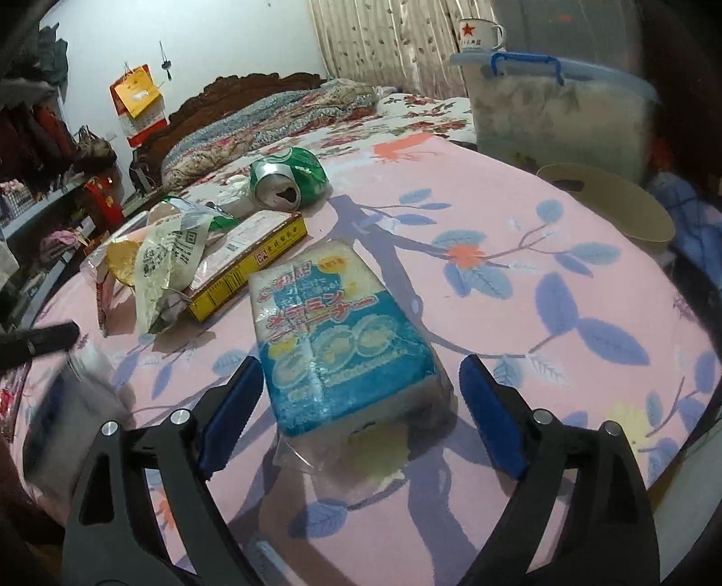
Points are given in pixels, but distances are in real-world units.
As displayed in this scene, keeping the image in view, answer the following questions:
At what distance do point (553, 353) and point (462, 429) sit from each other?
6.2 centimetres

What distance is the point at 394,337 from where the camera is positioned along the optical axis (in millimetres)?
100

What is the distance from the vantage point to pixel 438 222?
0.22 m

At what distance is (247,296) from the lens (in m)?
0.19

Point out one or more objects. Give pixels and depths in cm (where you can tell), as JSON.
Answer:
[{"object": "tan round container", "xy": [605, 208]}, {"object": "enamel mug", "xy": [478, 34]}, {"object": "crushed green can", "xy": [289, 178], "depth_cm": 25.6}, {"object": "yellow box", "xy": [252, 252], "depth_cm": 20.0}]

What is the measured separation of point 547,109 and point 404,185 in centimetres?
37.1

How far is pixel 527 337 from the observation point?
0.12 metres

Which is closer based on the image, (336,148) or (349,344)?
(349,344)

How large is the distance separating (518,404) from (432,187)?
0.25 metres

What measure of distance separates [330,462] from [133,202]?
2.19 meters

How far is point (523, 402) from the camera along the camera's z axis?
76 mm

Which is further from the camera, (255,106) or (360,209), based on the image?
(255,106)

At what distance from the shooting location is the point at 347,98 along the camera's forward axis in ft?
4.27

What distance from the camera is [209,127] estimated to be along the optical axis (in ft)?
5.17

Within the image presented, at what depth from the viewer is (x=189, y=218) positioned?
204 mm

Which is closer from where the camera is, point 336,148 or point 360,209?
point 360,209

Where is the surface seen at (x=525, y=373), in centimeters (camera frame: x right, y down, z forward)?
(7.7, 3.9, 11.0)

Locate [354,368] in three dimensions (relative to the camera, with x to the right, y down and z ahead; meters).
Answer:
(-0.002, 0.027, 0.091)
